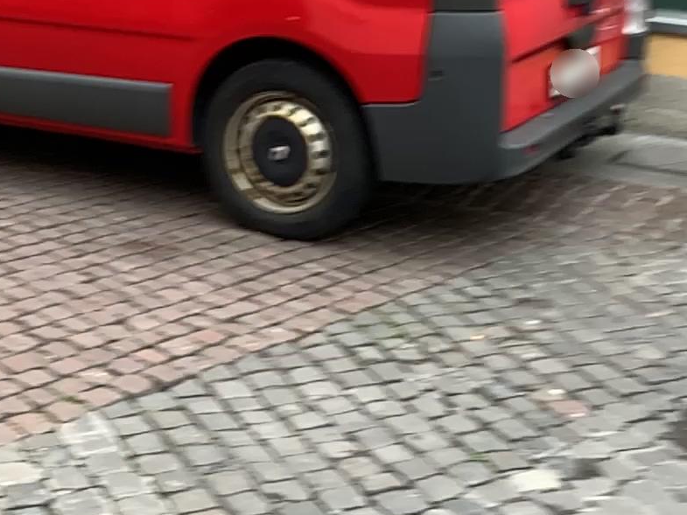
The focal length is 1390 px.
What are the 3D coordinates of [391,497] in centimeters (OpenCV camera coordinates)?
(11, 54, 315)

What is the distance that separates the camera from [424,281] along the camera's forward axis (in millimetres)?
4614

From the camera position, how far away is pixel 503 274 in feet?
15.5

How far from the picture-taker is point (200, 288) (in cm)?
439

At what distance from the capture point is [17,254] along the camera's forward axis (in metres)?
4.58

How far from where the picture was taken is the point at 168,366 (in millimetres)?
3795

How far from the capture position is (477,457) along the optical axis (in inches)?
133

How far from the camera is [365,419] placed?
3.56m

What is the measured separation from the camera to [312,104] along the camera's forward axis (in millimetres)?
4683

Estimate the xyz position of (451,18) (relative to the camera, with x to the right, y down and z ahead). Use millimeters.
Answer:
(341, -763, 4473)

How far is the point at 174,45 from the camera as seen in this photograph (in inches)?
187
